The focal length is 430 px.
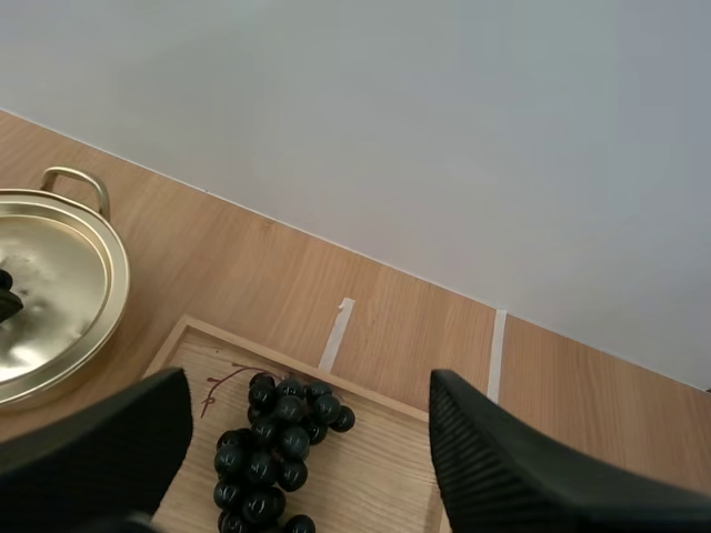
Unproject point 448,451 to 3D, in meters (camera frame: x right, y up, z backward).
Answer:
(0.020, -0.041, -0.098)

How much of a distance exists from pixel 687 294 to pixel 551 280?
0.374 feet

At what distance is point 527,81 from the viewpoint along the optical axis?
282 mm

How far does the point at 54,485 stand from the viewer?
6.6 cm

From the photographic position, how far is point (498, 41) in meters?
0.268

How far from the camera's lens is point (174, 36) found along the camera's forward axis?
0.332 m

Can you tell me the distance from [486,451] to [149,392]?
0.072 metres

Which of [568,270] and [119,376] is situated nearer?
[119,376]

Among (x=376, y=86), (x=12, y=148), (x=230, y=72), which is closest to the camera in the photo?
(x=376, y=86)

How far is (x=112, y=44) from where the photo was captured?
13.97 inches

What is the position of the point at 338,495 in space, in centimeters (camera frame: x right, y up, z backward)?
(-1.6, -17.5, -33.2)

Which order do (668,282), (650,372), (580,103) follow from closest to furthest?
(580,103)
(668,282)
(650,372)

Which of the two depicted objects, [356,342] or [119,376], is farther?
[356,342]

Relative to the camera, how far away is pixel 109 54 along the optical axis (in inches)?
14.32

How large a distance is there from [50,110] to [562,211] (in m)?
0.509

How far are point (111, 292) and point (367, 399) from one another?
0.708 ft

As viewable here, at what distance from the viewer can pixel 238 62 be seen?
0.334m

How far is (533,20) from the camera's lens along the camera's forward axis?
253mm

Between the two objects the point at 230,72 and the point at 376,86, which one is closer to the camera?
the point at 376,86

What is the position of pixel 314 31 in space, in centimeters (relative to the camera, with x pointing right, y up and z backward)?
(-3.0, 16.7, -29.8)

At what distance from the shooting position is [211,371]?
360 millimetres

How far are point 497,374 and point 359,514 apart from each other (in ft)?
0.638

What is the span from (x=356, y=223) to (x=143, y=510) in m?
0.365
